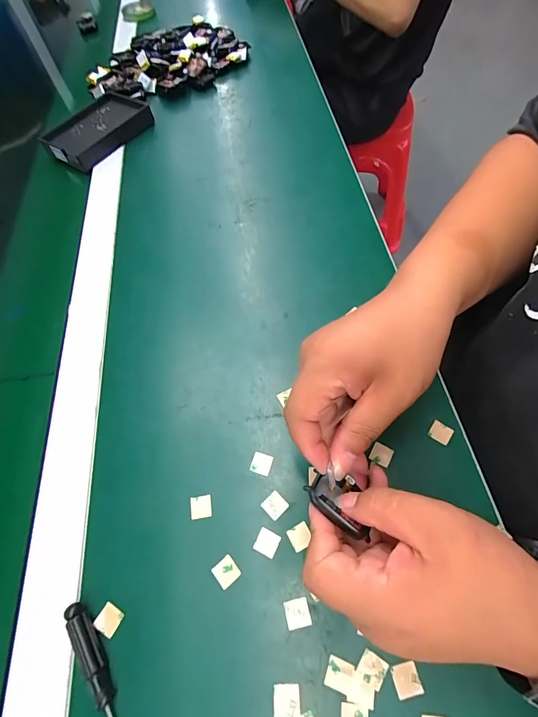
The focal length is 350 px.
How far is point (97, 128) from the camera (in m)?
0.493
